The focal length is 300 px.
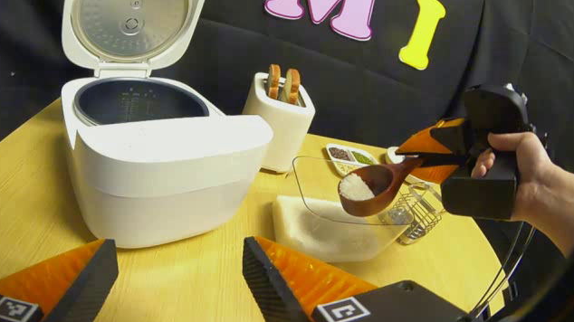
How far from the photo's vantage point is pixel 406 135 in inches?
42.41

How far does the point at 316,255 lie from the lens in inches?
16.38

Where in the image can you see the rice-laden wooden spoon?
[377, 184]

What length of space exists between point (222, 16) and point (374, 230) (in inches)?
26.05

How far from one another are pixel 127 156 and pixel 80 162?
6.1cm

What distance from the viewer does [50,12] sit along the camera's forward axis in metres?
0.473

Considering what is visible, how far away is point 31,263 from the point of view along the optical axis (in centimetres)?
22.4

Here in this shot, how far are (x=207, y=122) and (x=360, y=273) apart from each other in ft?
1.219

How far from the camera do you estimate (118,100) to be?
1.414 feet

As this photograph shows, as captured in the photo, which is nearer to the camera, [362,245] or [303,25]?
[362,245]

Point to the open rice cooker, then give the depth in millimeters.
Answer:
(157, 161), 241 millimeters

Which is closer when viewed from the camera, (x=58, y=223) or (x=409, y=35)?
(x=58, y=223)

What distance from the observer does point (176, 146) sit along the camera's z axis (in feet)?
0.857

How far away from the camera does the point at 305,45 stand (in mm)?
773

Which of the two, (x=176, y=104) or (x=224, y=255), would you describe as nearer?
(x=224, y=255)

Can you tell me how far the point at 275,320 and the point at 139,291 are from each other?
25.5 centimetres

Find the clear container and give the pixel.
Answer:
(333, 224)

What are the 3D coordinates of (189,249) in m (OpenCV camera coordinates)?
(-0.123, 0.143, 0.371)

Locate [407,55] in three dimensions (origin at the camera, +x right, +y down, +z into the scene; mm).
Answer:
(445, -362, 876)

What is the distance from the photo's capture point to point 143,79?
0.441 m
